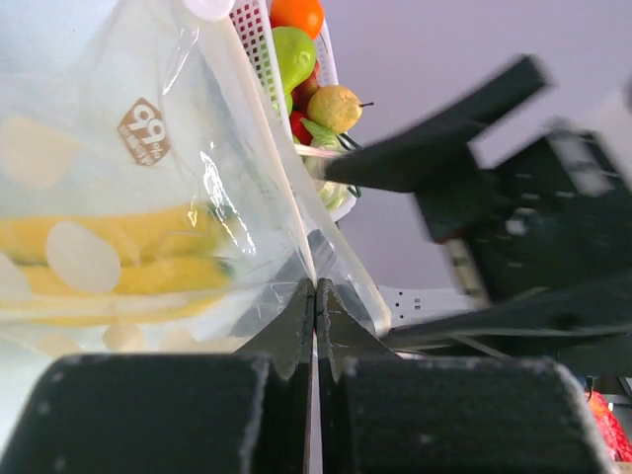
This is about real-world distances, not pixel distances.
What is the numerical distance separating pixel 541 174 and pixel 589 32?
1.963 ft

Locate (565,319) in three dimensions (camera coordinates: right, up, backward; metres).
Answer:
(0.100, -0.032, -0.156)

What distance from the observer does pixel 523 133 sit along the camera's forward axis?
0.692 meters

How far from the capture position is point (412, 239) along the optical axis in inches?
34.10

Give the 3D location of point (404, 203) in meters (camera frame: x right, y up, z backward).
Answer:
(0.185, 0.079, -0.840)

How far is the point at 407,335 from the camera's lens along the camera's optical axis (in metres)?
0.158

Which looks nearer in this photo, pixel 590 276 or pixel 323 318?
pixel 323 318

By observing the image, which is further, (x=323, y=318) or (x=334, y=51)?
(x=334, y=51)

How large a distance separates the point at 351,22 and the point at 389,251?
482mm

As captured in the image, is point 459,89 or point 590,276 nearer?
point 590,276

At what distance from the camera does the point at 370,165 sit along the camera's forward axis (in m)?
0.211

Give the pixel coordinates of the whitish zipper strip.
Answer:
(279,171)

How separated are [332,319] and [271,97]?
42.3 centimetres

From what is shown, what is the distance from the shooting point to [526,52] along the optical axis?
64.3 cm

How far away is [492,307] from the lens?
16.0 centimetres

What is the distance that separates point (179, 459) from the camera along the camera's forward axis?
0.096 feet

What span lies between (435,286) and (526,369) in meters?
0.901

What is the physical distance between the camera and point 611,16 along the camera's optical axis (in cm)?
59.4
